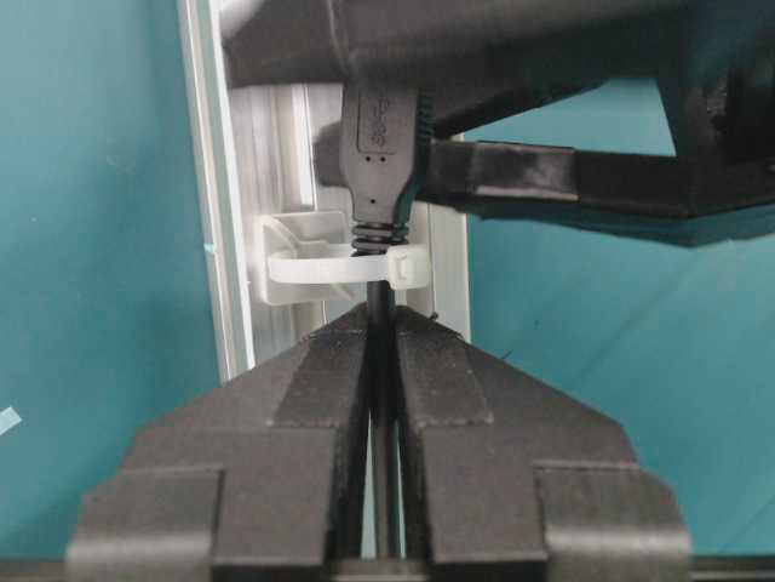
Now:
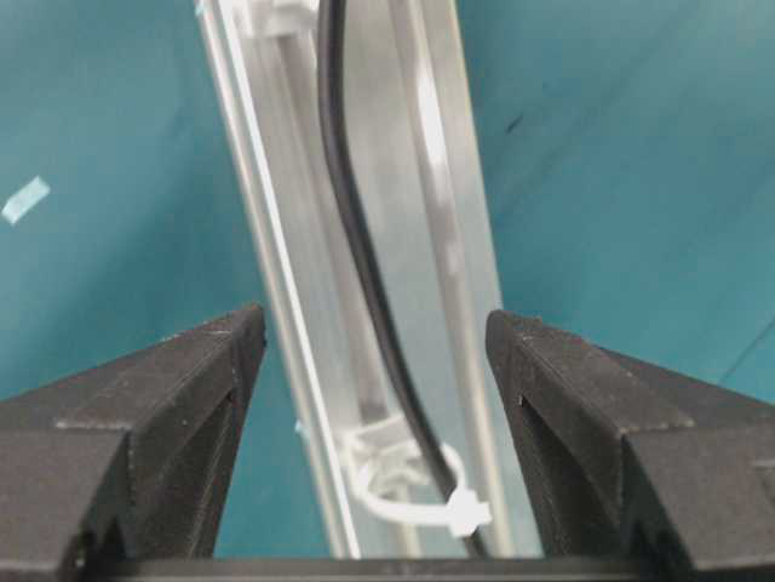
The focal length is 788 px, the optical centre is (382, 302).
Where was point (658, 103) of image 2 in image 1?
[641, 342]
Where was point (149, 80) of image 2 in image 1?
[146, 309]
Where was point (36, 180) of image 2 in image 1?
[9, 410]
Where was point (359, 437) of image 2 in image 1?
out of view
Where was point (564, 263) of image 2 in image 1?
hidden
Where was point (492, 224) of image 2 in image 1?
hidden
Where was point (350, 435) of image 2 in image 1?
out of view
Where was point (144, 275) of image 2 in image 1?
hidden
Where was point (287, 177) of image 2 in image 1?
hidden
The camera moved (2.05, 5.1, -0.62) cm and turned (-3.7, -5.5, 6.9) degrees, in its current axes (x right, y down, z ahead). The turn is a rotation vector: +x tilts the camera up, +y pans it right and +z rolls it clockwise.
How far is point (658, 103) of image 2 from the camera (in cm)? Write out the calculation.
Same point in image 1: (641, 342)
Lens distortion: small
Without the rotation = (641, 342) rotated by (3.7, 5.5, -6.9) degrees = (728, 254)
Disparity in y = 254 - 103 = 151 px
Pixels from centre = 254 - 302 = -48 px
Depth = (focal length * move down - pixels from centre * move ahead) / disparity = (788 * 5.1 - (-48) * (-0.62)) / 151 = (4018.8 - 29.76) / 151 = 3989.04 / 151 = 26.4 cm
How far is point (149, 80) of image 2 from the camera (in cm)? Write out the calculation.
Same point in image 1: (146, 309)
Lens distortion: small
Without the rotation = (146, 309) rotated by (3.7, 5.5, -6.9) degrees = (226, 282)
Disparity in y = 282 - 80 = 202 px
Pixels from centre = 282 - 302 = -20 px
Depth = (focal length * move down - pixels from centre * move ahead) / disparity = (788 * 5.1 - (-20) * (-0.62)) / 202 = (4018.8 - 12.4) / 202 = 4006.4 / 202 = 19.8 cm
